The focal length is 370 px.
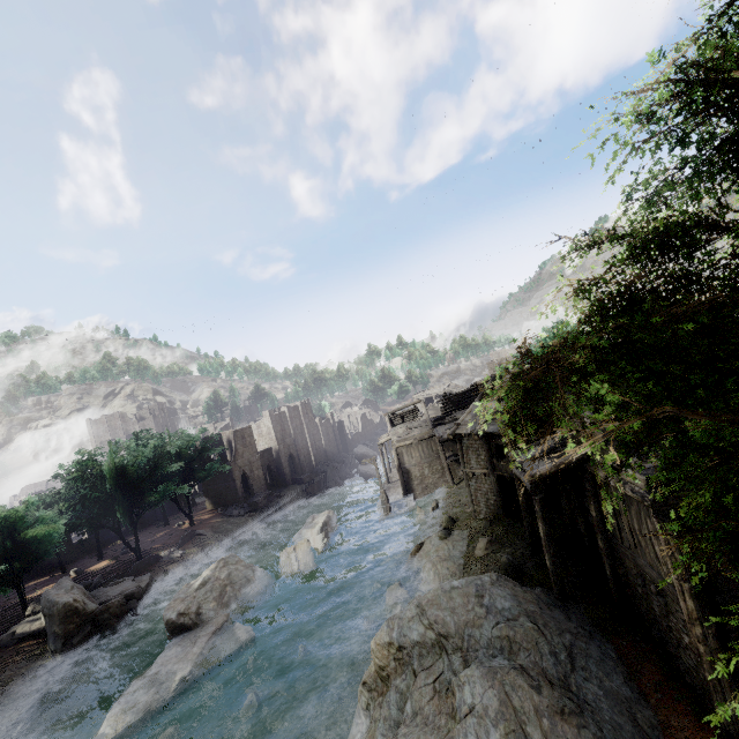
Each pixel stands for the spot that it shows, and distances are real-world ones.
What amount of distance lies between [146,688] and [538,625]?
1906 cm

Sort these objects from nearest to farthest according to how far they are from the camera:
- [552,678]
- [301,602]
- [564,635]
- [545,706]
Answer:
[545,706] → [552,678] → [564,635] → [301,602]

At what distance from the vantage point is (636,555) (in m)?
11.4

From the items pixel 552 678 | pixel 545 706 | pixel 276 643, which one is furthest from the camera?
pixel 276 643

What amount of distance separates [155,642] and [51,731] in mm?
6768

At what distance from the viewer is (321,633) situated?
20.9 m

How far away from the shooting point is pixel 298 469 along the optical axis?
64.4 metres

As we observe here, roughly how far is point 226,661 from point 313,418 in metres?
52.6

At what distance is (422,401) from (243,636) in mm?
29865

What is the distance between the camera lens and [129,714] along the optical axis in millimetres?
16797

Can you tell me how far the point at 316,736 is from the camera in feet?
47.1

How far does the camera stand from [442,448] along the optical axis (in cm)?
3862

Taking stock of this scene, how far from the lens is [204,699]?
716 inches

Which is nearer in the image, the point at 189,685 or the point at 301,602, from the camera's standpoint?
the point at 189,685

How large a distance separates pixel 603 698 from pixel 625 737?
109 cm

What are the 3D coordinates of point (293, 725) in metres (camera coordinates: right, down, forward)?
(-3.11, 14.63, 15.17)

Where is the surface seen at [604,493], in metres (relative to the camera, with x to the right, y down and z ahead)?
(4.33, 2.29, 6.80)

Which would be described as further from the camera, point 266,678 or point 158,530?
point 158,530

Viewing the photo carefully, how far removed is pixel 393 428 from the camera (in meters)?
43.5

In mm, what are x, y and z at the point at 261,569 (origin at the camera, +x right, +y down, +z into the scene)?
(-8574, 15910, 29344)

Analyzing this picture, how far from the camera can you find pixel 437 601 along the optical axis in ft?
45.4

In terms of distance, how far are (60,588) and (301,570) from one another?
1665 cm

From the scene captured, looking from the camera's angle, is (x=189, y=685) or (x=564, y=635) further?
(x=189, y=685)
